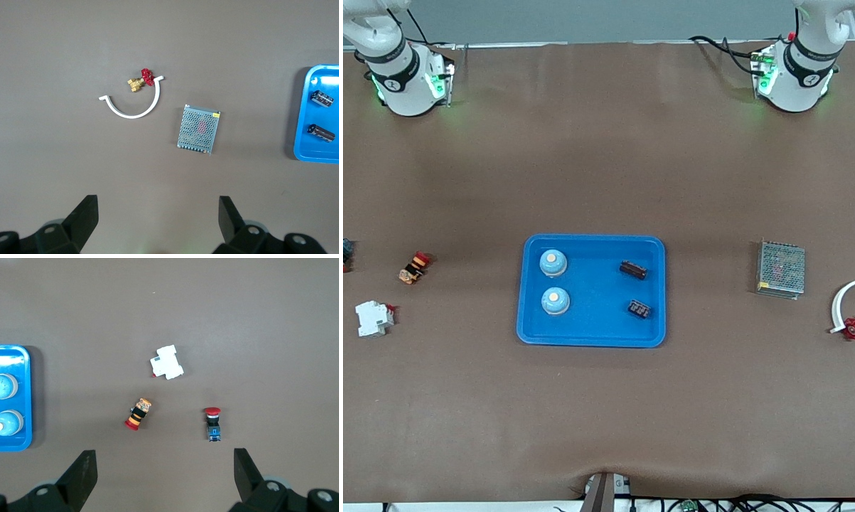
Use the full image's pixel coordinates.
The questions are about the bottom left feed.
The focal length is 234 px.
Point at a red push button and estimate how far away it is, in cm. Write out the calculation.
Pixel: (212, 423)
Endpoints: (212, 407), (212, 441)
Span in the image = 441 - 407 = 34 px
Real span ≈ 8.2 cm
Depth = focal length · real span / span in the image = 234 · 8.2 / 34 = 56.4 cm
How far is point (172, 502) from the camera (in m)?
0.61
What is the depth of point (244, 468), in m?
0.12
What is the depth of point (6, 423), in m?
0.56
